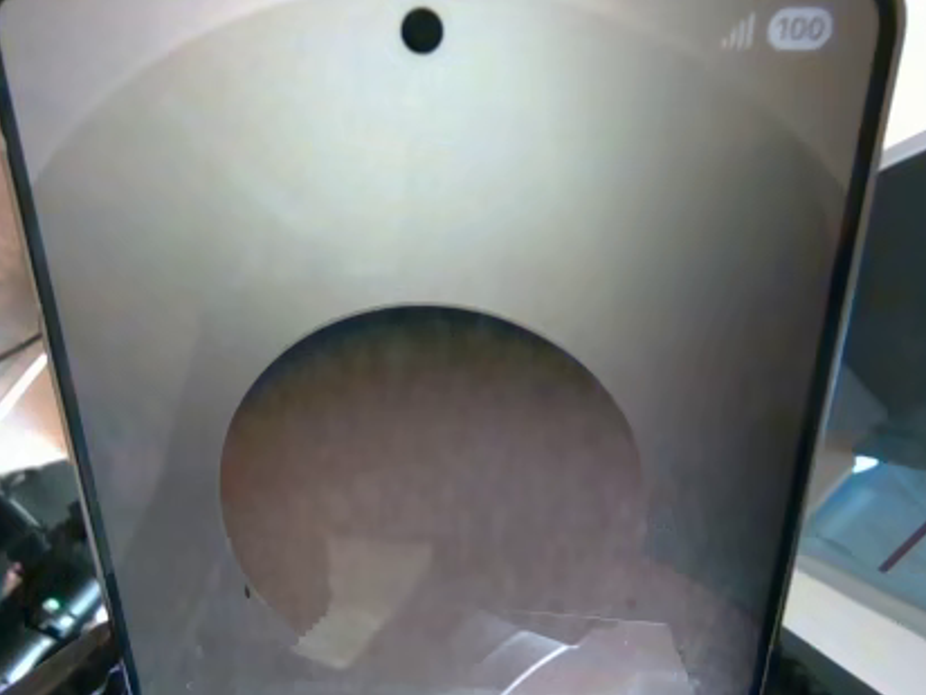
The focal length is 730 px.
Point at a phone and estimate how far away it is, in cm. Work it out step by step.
Location: (443, 232)
Edge pixels: (61, 401), (823, 401)
Span in pixels = 823 − 61 = 762 px
True span ≈ 8.1 cm
Depth = focal length × true span / span in pixels = 730 × 8.1 / 762 = 7.8 cm
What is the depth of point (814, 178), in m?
0.07
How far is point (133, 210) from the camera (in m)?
0.07
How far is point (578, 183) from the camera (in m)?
0.07
